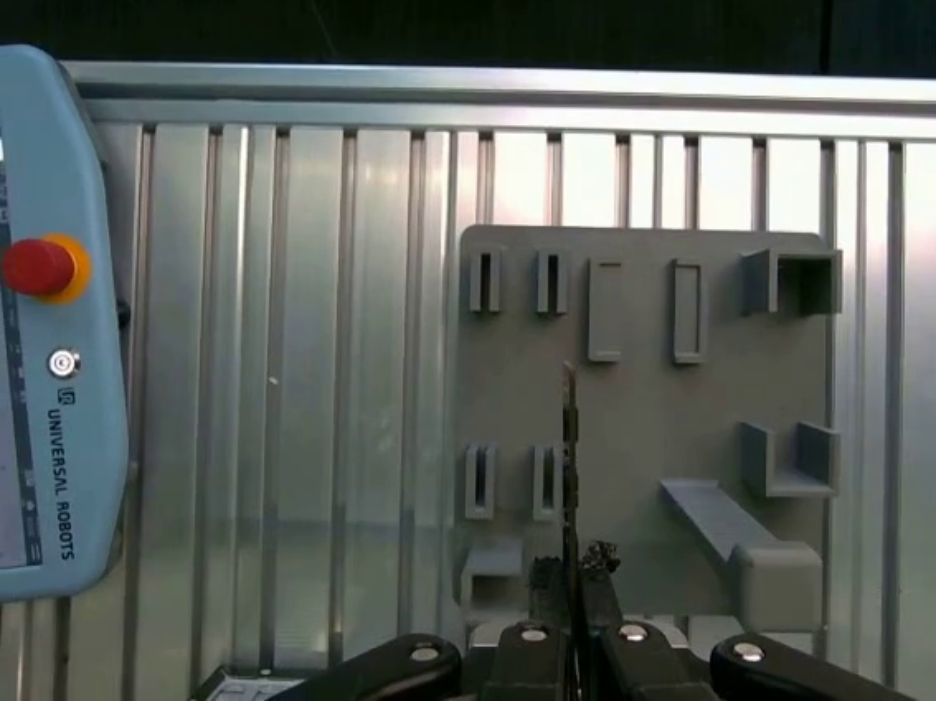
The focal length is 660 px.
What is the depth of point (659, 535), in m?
0.37
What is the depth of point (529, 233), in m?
0.37
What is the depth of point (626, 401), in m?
0.37
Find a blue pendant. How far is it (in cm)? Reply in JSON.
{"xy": [80, 324], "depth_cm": 34.0}
